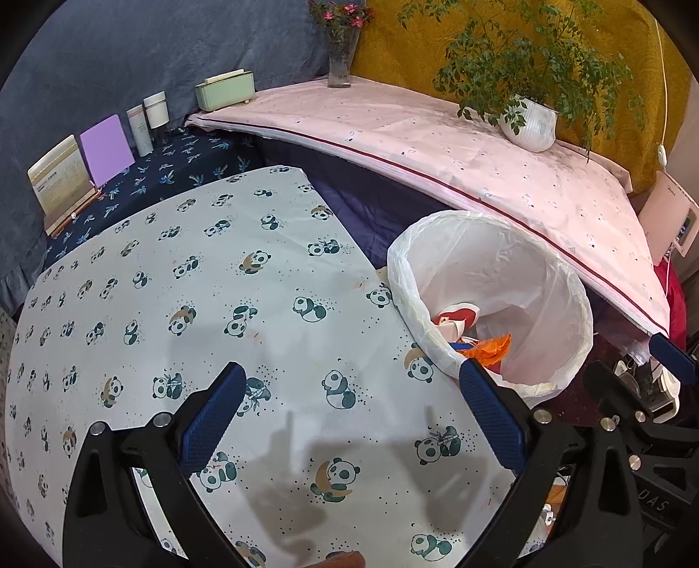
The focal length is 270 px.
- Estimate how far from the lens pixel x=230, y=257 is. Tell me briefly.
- About 29cm from the camera.
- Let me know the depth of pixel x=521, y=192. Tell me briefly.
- Depth: 35cm.
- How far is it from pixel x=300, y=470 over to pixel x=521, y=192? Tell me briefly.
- I'd say 47cm.
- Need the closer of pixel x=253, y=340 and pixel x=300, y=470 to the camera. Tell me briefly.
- Closer: pixel x=300, y=470
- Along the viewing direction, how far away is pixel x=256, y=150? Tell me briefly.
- Depth: 72cm.
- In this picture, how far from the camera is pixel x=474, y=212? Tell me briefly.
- It's about 33cm away.
